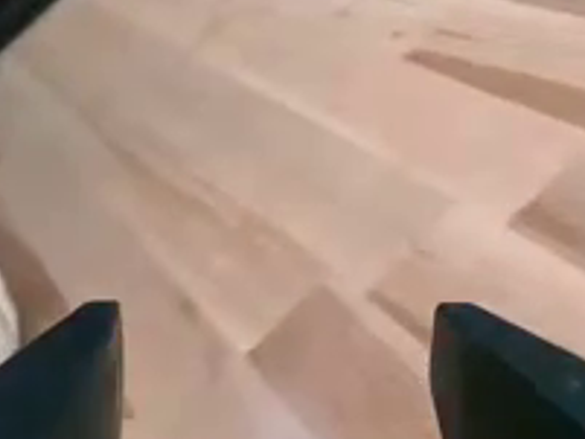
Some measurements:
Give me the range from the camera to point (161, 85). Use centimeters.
approximately 52.0 cm
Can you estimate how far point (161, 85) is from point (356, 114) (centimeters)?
approximately 16.1 cm
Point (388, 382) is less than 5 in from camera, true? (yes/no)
no
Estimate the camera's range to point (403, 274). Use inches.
approximately 12.6 in
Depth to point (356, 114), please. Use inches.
approximately 15.6 in
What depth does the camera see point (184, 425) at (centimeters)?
approximately 32.9 cm
